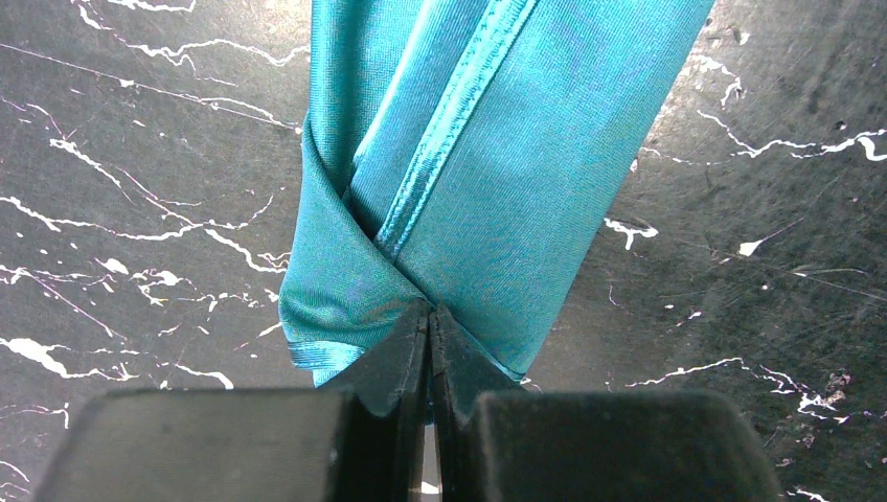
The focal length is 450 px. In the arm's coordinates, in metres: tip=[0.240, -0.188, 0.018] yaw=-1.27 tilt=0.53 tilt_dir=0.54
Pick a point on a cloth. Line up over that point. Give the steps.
Cloth: at (487, 99)
Going straight down, the gripper lands at: (431, 300)
Offset right in the image ≈ 0.016 m
Offset up in the image ≈ 0.066 m
Image right, in the arm's axes = (cos(yaw), sin(yaw)) = (cos(-1.27), sin(-1.27)) = (0.296, -0.955)
Image up, in the arm's axes = (-sin(yaw), cos(yaw)) = (0.955, 0.296)
Move = offset right * image right + offset up * image up = 0.016 * (0.296, -0.955) + 0.066 * (0.955, 0.296) = (0.068, 0.004) m
New position = tip + move = (0.240, -0.188) + (0.068, 0.004) = (0.308, -0.184) m
Length of the move = sqrt(0.068^2 + 0.004^2) = 0.068 m
Lined up already (within 0.02 m)? 0.068 >= 0.02, so no
